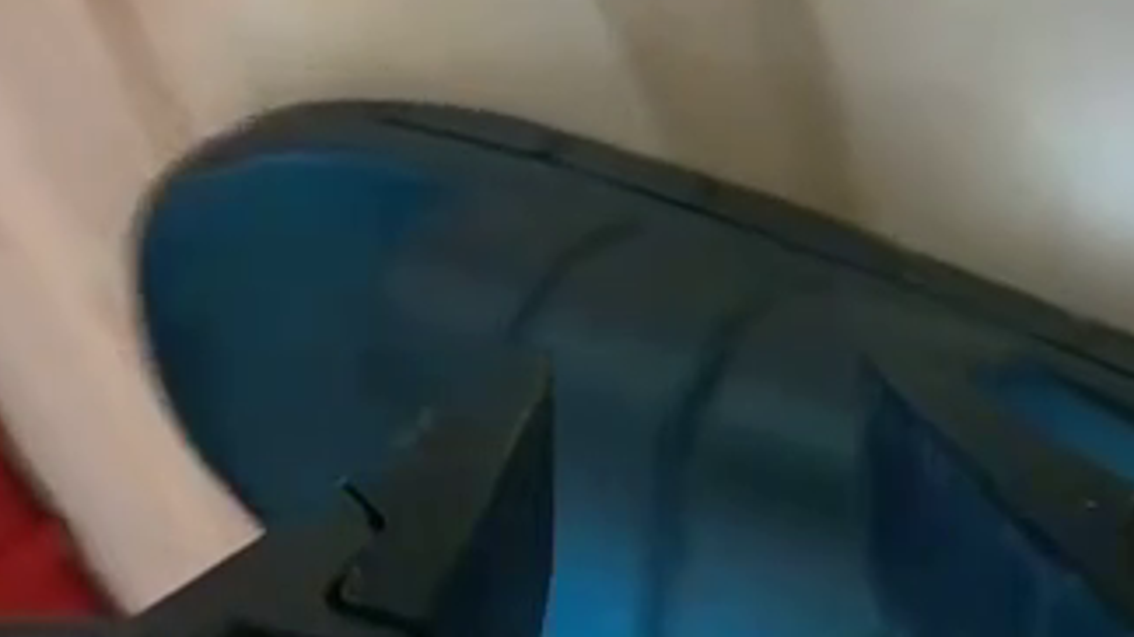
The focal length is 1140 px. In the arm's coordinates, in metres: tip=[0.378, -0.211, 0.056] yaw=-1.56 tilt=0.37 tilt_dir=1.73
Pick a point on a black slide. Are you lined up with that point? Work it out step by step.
Black slide: pixel (631, 320)
Going straight down, the gripper lands at: (846, 184)
Error right in the image: about -0.021 m
Error up in the image: about -0.010 m
Image right, in the arm's axes = (cos(yaw), sin(yaw)) = (cos(-1.56), sin(-1.56)) = (0.011, -1.000)
Image up, in the arm's axes = (-sin(yaw), cos(yaw)) = (1.000, 0.011)
Move = error right * image right + error up * image up = -0.021 * (0.011, -1.000) + (-0.010) * (1.000, 0.011) = (-0.010, 0.021) m
New position = tip + move = (0.378, -0.211) + (-0.010, 0.021) = (0.368, -0.190) m
Length of the move = sqrt((-0.010)^2 + 0.021^2) = 0.023 m
Lined up (within 0.02 m)? 0.023 >= 0.02, so no
